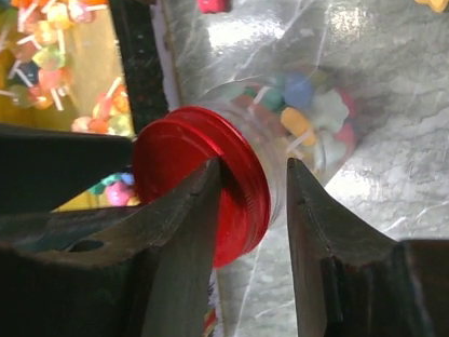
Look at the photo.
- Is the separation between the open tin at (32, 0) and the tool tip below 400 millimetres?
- yes
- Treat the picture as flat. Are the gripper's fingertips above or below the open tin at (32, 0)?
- below
